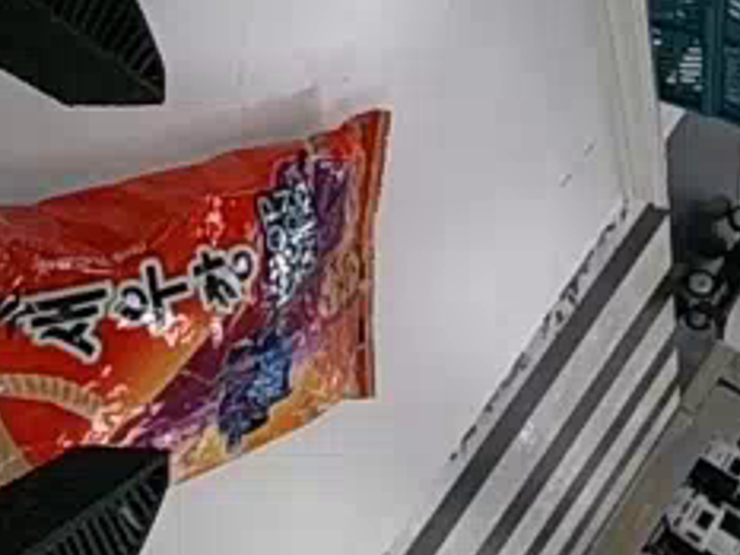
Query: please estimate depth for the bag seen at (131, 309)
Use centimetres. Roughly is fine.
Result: roughly 25 centimetres
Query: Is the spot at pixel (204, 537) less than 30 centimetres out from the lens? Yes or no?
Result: no
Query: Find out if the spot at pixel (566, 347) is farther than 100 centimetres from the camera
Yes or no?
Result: yes
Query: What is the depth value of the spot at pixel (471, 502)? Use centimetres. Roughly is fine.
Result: roughly 313 centimetres
